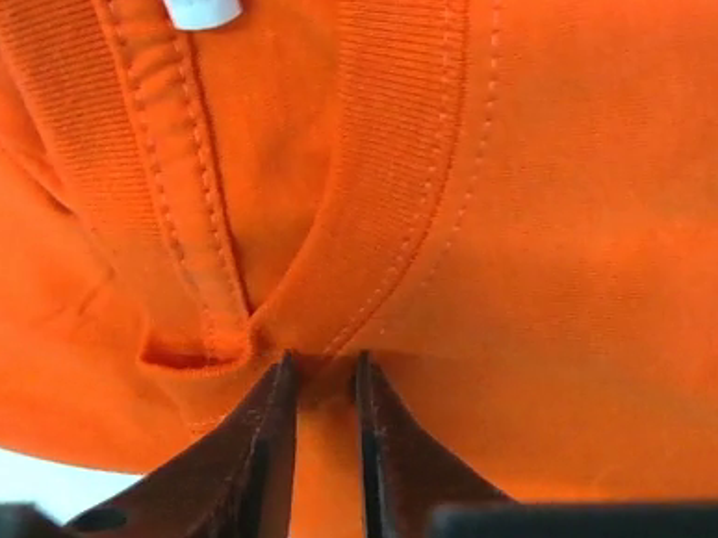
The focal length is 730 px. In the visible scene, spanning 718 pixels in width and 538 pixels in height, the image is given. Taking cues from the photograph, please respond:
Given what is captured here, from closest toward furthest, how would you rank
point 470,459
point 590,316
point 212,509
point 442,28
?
point 212,509 < point 442,28 < point 590,316 < point 470,459

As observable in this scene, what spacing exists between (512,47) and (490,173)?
19 mm

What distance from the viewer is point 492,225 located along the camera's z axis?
0.118 m

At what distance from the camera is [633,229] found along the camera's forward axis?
4.55 inches

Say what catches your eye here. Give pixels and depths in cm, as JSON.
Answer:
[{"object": "orange fabric", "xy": [325, 449], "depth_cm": 16.1}]

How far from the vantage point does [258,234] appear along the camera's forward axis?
0.130 meters

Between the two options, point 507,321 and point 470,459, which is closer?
point 507,321

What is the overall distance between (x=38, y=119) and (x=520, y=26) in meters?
0.078

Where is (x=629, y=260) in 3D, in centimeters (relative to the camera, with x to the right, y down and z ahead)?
(4.4, -0.1, 11.8)

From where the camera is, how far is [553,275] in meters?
0.122

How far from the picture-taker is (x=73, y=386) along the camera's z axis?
6.82 inches

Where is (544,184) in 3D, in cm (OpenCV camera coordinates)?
(2.9, -1.3, 11.3)

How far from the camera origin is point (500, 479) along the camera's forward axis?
6.22 inches

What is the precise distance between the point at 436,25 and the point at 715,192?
0.049 m

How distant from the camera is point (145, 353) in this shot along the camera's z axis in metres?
0.153

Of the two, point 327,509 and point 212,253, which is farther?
point 327,509

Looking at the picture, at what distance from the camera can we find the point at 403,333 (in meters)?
0.137
